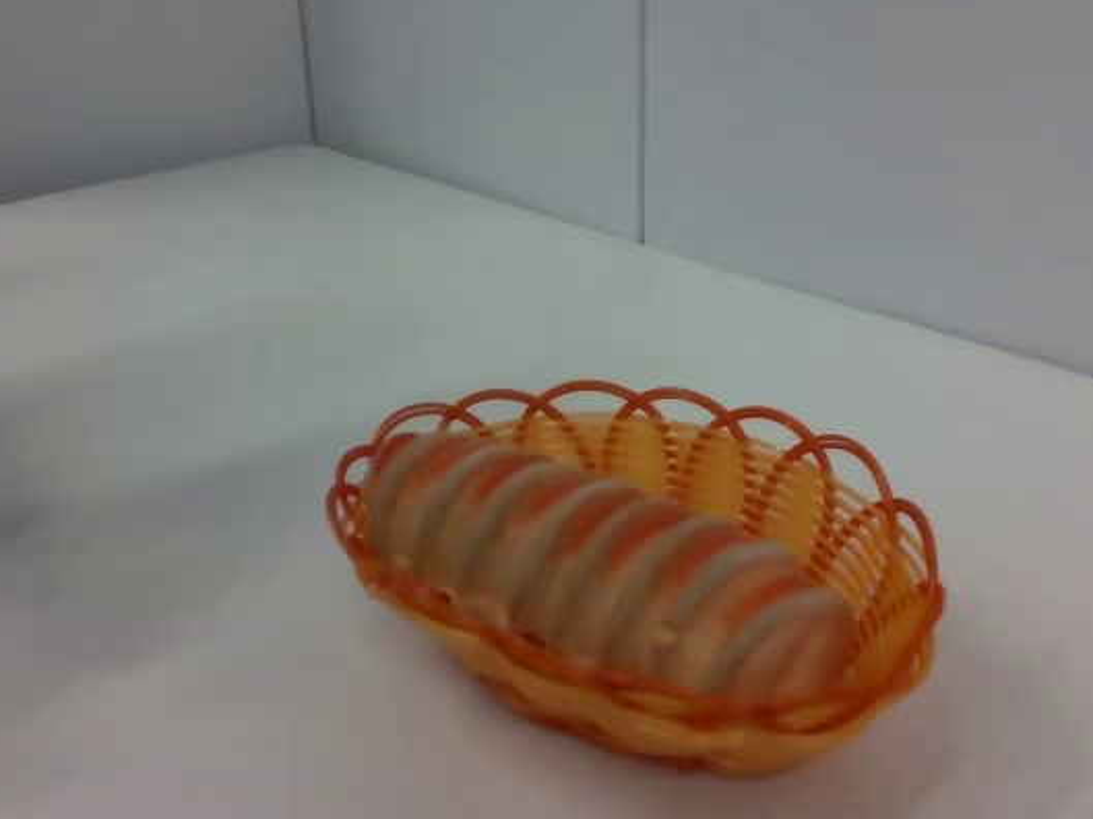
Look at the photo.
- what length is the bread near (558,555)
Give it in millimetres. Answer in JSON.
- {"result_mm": 147}
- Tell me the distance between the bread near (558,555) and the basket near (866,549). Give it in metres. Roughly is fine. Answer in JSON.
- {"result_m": 0.09}
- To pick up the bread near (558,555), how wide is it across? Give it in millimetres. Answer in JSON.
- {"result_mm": 51}
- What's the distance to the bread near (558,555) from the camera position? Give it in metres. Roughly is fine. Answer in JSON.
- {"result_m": 0.33}
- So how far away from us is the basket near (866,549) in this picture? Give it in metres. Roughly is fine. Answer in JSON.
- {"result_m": 0.35}
